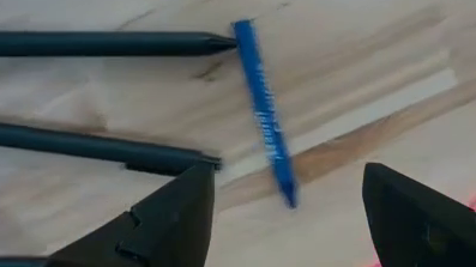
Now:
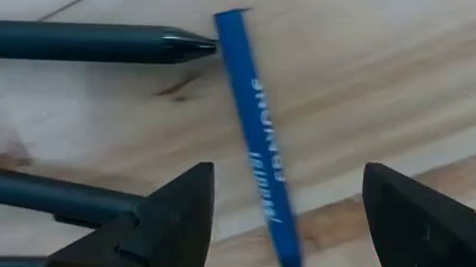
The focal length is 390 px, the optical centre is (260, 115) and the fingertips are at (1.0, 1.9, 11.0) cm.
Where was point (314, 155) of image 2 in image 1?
[301, 113]
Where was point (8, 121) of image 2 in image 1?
[93, 100]
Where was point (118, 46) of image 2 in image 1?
[172, 45]
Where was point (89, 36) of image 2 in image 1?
[153, 40]
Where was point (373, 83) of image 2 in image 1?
[336, 63]
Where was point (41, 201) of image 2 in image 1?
[116, 156]
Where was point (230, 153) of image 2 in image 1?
[244, 115]
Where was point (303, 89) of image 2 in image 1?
[292, 68]
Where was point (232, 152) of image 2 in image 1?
[245, 114]
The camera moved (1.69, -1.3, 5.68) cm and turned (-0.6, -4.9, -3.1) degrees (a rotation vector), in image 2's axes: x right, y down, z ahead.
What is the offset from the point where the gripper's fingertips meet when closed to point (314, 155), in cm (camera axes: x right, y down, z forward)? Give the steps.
Same point in image 1: (301, 113)
Lens distortion: small
Without the rotation = (301, 113) rotated by (0.6, 4.9, 3.1) degrees = (335, 112)
Disparity in y = 112 − 155 = -43 px
Pixels from centre = 112 − 115 = -3 px
Depth = (focal length × move down − pixels from centre × move ahead) ÷ disparity = (390 × (-1.3) − (-3) × 5.68) ÷ (-43) = (-507 − (-17.04)) ÷ (-43) = -489.96 ÷ (-43) = 11.4 cm
Right of the camera = (x − centre x) × depth ÷ focal length = (314 − 260) × 11.4 ÷ 390 = 1.6 cm
Down from the camera = (y − centre y) × depth ÷ focal length = (155 − 115) × 11.4 ÷ 390 = 1.2 cm
Offset = (right, down, depth) − fingertips = (1.6, 1.2, 11.4) − (1.0, 1.9, 11.0) = (0.6, -0.7, 0.4) cm
Between the fingers? maybe
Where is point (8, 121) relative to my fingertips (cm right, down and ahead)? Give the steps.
Same point in image 1: (93, 100)
Lens distortion: small
Without the rotation = (93, 100) rotated by (0.6, 4.9, 3.1) degrees = (132, 89)
Disparity in x = 132 − 8 = 124 px
Pixels from centre = 132 − 260 = -128 px
Depth = (focal length × move right − pixels from centre × move ahead) ÷ disparity = (390 × 1.69 − (-128) × 5.68) ÷ 124 = (659.1 − (-727.04)) ÷ 124 = 1386.14 ÷ 124 = 11.2 cm
Right of the camera = (x − centre x) × depth ÷ focal length = (8 − 260) × 11.2 ÷ 390 = -7.2 cm
Down from the camera = (y − centre y) × depth ÷ focal length = (121 − 115) × 11.2 ÷ 390 = 0.2 cm
Offset = (right, down, depth) − fingertips = (-7.2, 0.2, 11.2) − (1.0, 1.9, 11.0) = (-8.2, -1.7, 0.2) cm
Between the fingers? no
